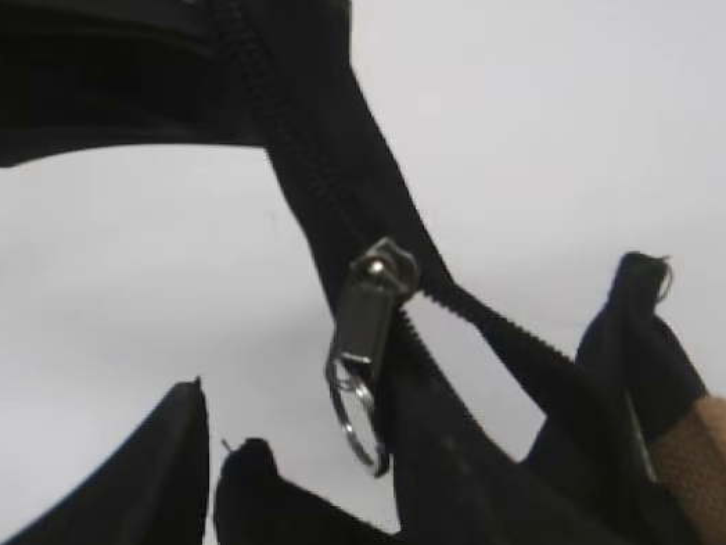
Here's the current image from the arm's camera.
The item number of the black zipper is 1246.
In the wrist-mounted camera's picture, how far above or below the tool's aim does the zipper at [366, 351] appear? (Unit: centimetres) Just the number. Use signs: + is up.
2
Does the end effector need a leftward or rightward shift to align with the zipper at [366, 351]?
right
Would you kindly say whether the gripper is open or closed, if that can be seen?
It isn't clear from this view
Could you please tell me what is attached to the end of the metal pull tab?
A small metal ring
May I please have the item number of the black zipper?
1246
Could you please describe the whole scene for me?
A black zipper with a silver metal slider and a ring on its pull tab runs diagonally across the view, with its two sides parting below the slider. Dark, pointed shapes appear along the bottom and right, and there is a tan patch at the right edge. The background is plain and pale grey or white.
